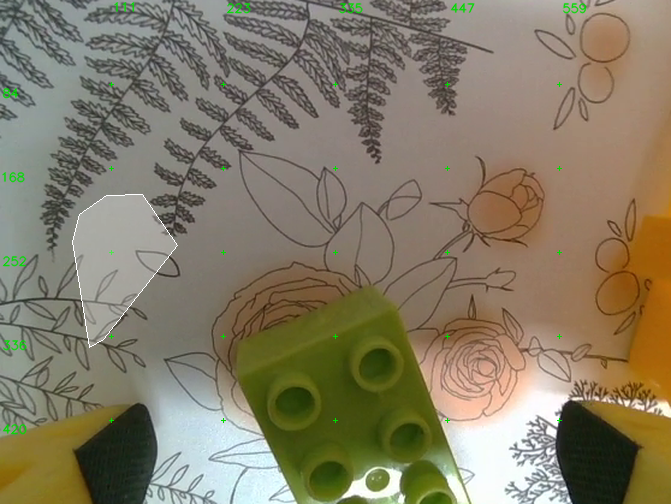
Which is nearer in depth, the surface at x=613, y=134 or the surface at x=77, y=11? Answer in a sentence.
From the camera's viewpoint, the closer of the surface at x=613, y=134 and the surface at x=77, y=11 is the surface at x=77, y=11.

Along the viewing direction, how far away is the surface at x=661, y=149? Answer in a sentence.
The camera is separated from the surface at x=661, y=149 by 11.2 centimetres.

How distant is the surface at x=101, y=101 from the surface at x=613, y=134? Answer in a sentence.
Measured in 3D, the distance from the surface at x=613, y=134 to the surface at x=101, y=101 is 11.3 centimetres.

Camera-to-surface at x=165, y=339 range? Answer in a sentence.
The camera's distance to the surface at x=165, y=339 comes out to 9.9 centimetres.

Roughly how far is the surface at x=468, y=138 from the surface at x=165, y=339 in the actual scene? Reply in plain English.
Straight-line distance, the surface at x=468, y=138 to the surface at x=165, y=339: 7.9 centimetres.

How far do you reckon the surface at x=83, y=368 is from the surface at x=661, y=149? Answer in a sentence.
The distance of the surface at x=83, y=368 from the surface at x=661, y=149 is about 14.2 centimetres.

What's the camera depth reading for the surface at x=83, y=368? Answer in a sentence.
The surface at x=83, y=368 lies at roughly 9.7 centimetres from the camera.

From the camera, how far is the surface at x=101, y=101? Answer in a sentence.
From the lens, the surface at x=101, y=101 is about 9.0 centimetres away.

